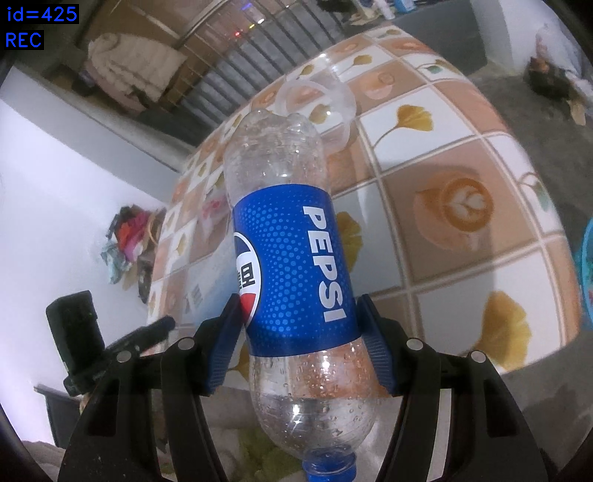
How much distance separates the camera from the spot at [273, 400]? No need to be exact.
8 centimeters
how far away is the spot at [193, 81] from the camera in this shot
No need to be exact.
165 centimeters
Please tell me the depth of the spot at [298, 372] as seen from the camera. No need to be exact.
8 centimeters
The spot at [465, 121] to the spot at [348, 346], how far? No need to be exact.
18 centimeters
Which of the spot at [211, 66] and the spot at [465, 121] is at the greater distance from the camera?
the spot at [211, 66]
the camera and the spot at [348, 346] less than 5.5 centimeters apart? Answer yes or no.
no
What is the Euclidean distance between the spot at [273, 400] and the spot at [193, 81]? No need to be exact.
253 centimeters
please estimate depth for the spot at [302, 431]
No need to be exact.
7 centimeters
